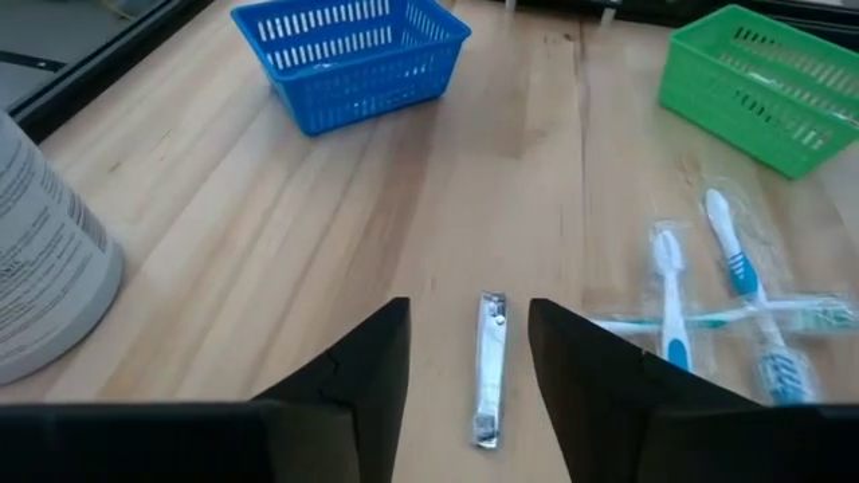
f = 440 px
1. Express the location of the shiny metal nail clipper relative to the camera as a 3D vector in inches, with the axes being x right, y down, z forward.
[1.3, 1.2, 9.3]
